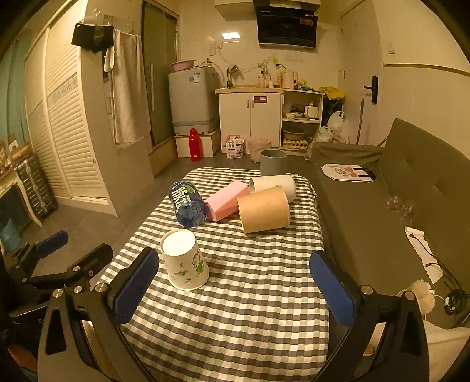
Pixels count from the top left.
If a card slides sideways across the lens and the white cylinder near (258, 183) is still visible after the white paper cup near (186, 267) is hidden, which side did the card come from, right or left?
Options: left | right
left
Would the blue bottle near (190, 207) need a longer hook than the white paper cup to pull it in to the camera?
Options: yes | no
yes
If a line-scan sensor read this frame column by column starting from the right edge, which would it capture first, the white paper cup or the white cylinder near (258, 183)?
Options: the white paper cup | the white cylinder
the white cylinder
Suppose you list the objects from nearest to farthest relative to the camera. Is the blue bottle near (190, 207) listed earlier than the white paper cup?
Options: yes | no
no
